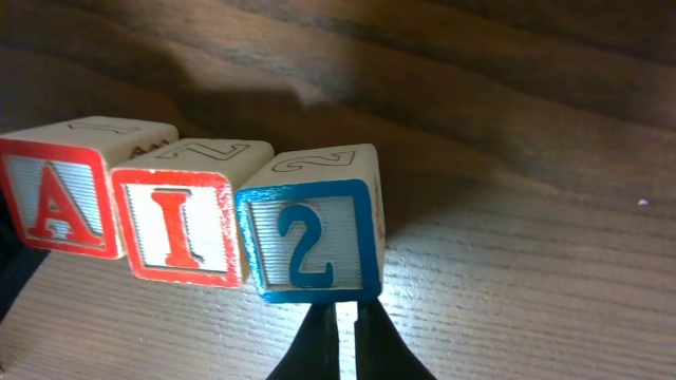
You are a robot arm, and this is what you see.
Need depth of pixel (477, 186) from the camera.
9.5 centimeters
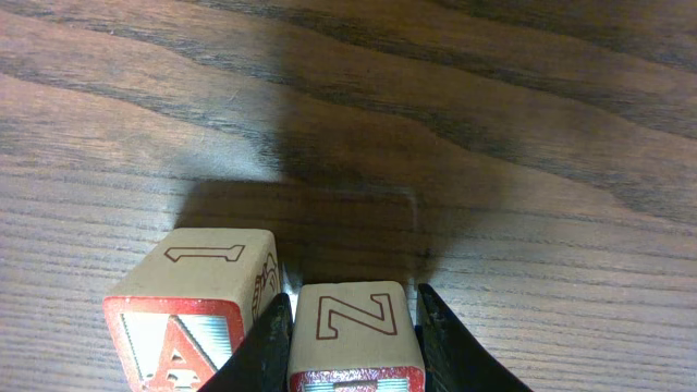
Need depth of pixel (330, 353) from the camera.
7.6 centimeters
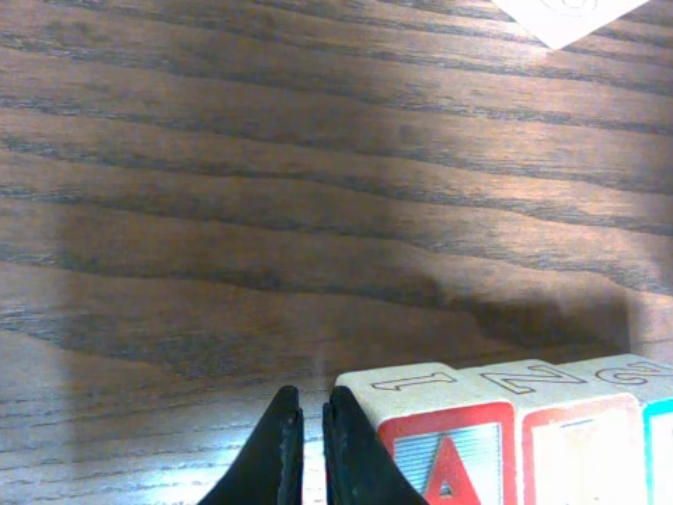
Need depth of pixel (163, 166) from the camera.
10.1 centimeters
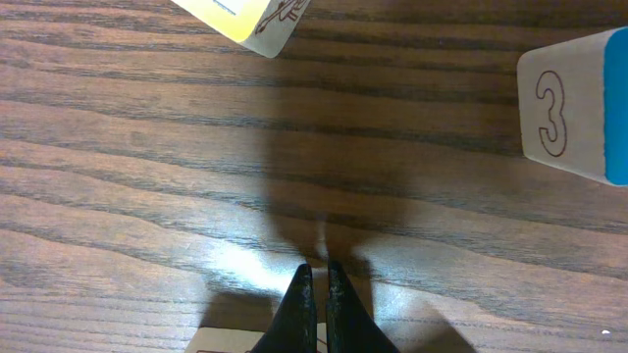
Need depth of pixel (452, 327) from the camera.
10.5 centimeters
